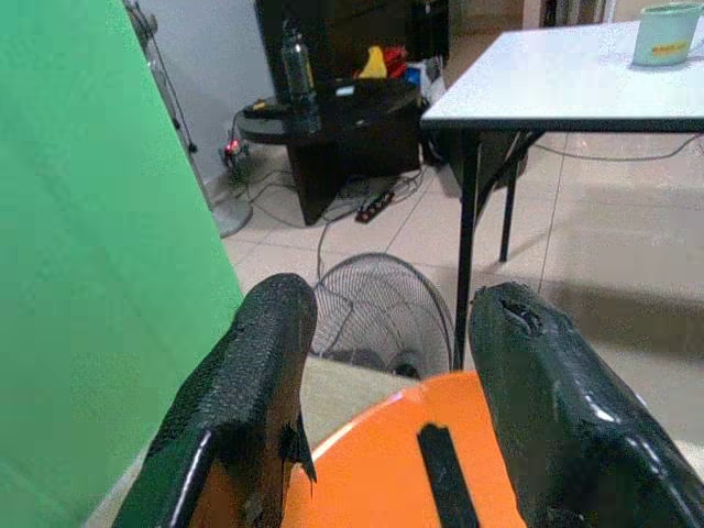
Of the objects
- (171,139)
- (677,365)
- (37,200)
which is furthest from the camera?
(677,365)

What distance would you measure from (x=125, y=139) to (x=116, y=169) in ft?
0.06

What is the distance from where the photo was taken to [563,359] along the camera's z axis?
0.218 ft

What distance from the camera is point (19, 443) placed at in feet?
0.69

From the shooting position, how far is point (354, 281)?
0.72m

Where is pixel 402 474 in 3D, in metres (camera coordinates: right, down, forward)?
(0.024, 0.111, 0.234)

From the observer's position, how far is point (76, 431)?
0.24 metres

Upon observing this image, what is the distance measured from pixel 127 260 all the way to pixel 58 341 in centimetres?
5.4

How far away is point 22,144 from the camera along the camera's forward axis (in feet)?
0.65

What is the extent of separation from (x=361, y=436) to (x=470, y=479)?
0.202ft

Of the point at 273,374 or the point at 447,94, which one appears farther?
the point at 447,94

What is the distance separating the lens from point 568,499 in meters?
0.07

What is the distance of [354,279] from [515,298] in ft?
2.09

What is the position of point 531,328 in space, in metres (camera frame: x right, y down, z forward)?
(0.030, 0.011, 0.075)

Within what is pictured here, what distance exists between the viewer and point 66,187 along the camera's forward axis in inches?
8.57

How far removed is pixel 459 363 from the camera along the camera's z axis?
0.96 metres

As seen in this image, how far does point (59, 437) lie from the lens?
228 mm

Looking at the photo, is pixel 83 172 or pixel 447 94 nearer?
pixel 83 172

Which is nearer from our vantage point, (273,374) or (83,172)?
(273,374)

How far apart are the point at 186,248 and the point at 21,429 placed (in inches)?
5.08

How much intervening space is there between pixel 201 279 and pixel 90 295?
0.08 metres

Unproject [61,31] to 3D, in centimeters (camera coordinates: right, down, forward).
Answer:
(-13.8, -10.9, 20.9)

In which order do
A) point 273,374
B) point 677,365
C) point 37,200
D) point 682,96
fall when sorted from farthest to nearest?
1. point 677,365
2. point 682,96
3. point 37,200
4. point 273,374
